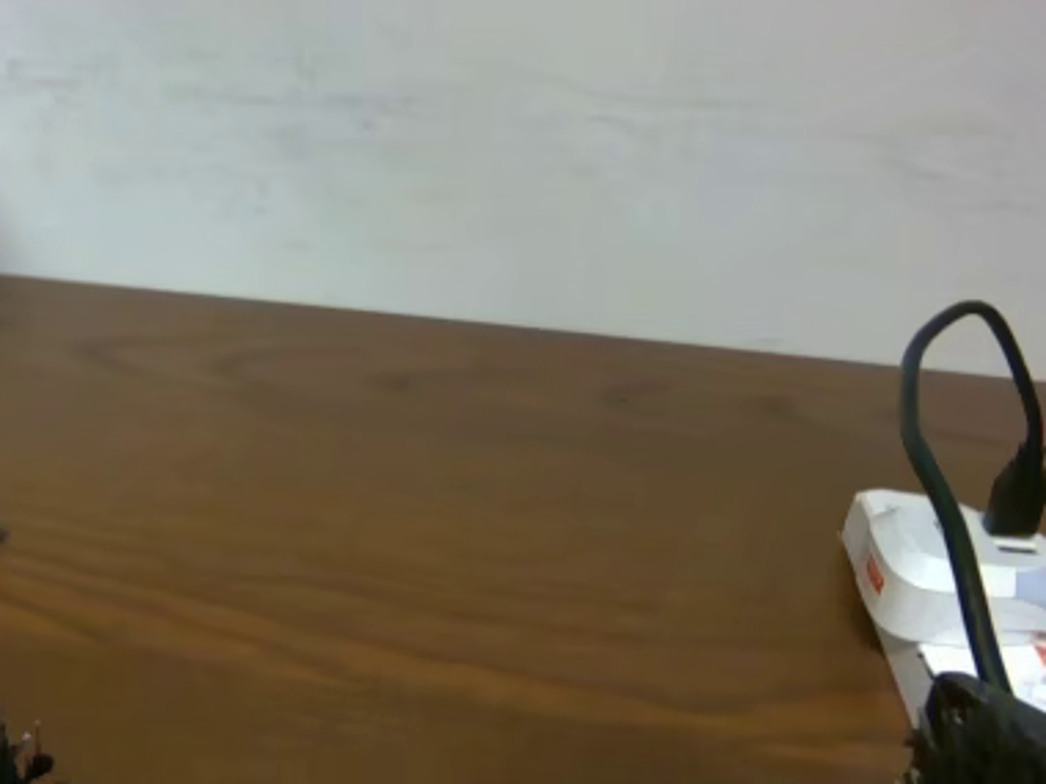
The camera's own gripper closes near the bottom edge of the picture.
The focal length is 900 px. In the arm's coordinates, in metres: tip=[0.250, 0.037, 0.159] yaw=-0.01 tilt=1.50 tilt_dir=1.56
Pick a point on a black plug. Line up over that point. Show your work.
Black plug: pixel (1017, 488)
Going straight down, the gripper lands: below the image
Error right in the image ~ 0.212 m
Error up in the image ~ 0.216 m
Image right, in the arm's axes = (cos(yaw), sin(yaw)) = (cos(-0.01), sin(-0.01)) = (1.000, -0.010)
Image up, in the arm's axes = (-sin(yaw), cos(yaw)) = (0.010, 1.000)
Move = error right * image right + error up * image up = 0.212 * (1.000, -0.010) + 0.216 * (0.010, 1.000) = (0.214, 0.214) m
Goal = tip + move = (0.250, 0.037) + (0.214, 0.214) = (0.464, 0.251) m
Distance to move = sqrt(0.214**2 + 0.214**2) = 0.303 m
Lined up to begin with (within 0.02 m)? 0.303 >= 0.02, so no
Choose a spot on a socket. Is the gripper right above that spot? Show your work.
Socket: pixel (909, 559)
Going straight down, the gripper lands: below the image
Error right in the image ~ 0.169 m
Error up in the image ~ 0.197 m
Image right, in the arm's axes = (cos(yaw), sin(yaw)) = (cos(-0.01), sin(-0.01)) = (1.000, -0.010)
Image up, in the arm's axes = (-sin(yaw), cos(yaw)) = (0.010, 1.000)
Move = error right * image right + error up * image up = 0.169 * (1.000, -0.010) + 0.197 * (0.010, 1.000) = (0.171, 0.195) m
Goal = tip + move = (0.250, 0.037) + (0.171, 0.195) = (0.421, 0.232) m
Distance to move = sqrt(0.171**2 + 0.195**2) = 0.259 m
Lined up (within 0.02 m)? 0.259 >= 0.02, so no
